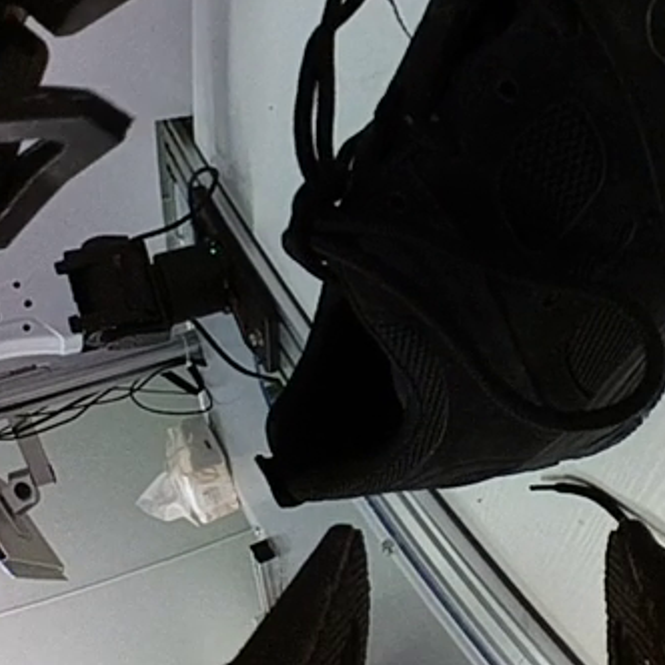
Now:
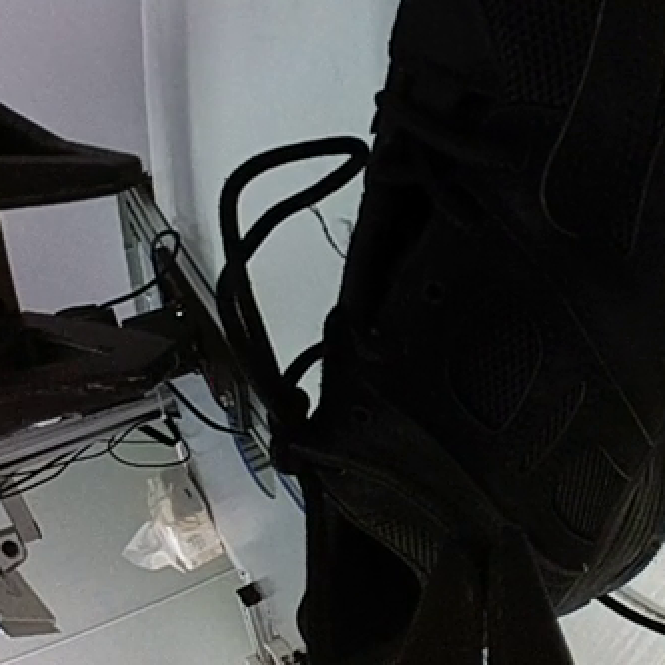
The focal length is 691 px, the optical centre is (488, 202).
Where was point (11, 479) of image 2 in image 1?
[28, 420]
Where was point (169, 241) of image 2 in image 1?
[206, 178]
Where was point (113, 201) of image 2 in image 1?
[151, 140]
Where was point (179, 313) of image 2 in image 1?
[212, 250]
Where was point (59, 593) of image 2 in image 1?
[68, 542]
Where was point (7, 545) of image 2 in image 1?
[19, 487]
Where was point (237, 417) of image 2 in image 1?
[265, 358]
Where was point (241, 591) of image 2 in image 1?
[254, 547]
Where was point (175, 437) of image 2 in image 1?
[198, 386]
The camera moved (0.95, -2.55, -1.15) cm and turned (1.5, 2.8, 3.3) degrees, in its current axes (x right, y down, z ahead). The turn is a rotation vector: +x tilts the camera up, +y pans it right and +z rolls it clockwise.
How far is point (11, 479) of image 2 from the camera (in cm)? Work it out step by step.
Match in image 1: (28, 420)
Lens distortion: too large to triangulate
Estimated depth ≈ 68.0 cm
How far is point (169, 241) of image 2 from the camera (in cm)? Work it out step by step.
Match in image 1: (206, 178)
Lens distortion: too large to triangulate
Estimated depth ≈ 60.0 cm
